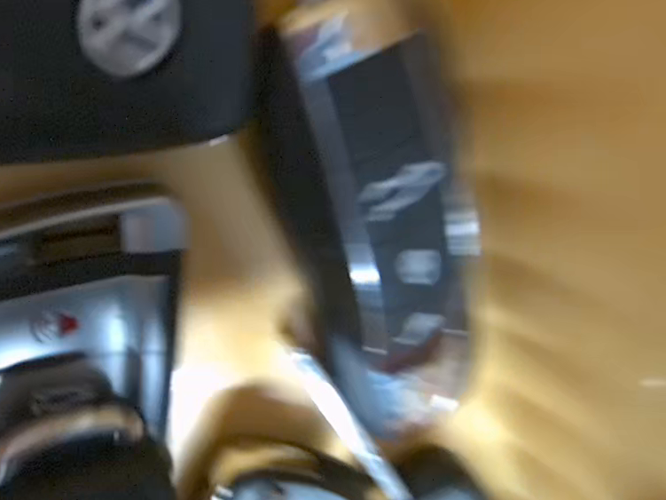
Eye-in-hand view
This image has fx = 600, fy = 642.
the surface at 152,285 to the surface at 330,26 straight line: 0.044 metres
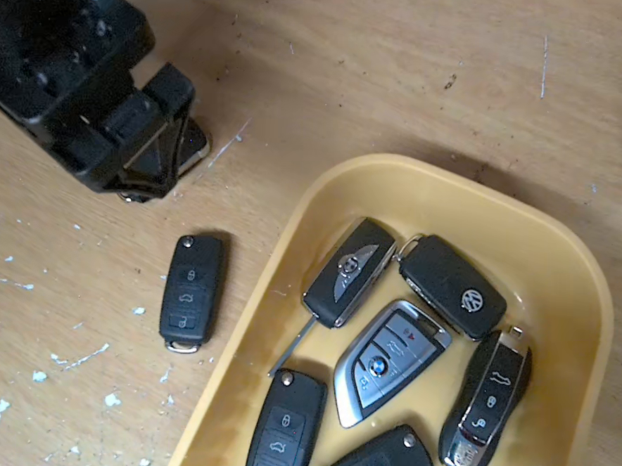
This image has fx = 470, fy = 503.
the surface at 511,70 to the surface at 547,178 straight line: 0.085 metres
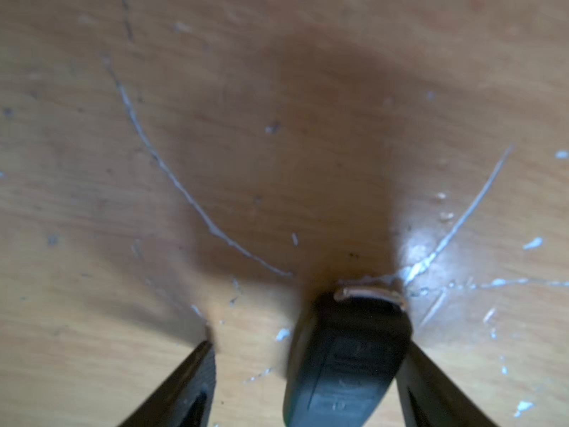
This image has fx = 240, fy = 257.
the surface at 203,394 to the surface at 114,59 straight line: 0.098 metres
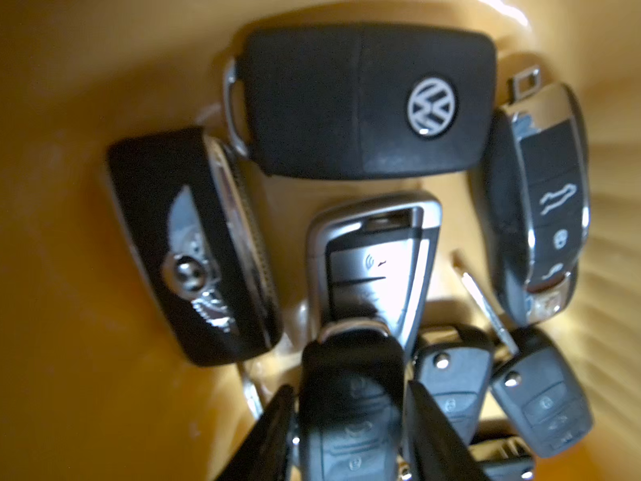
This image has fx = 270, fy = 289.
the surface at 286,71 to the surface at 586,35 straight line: 0.086 metres
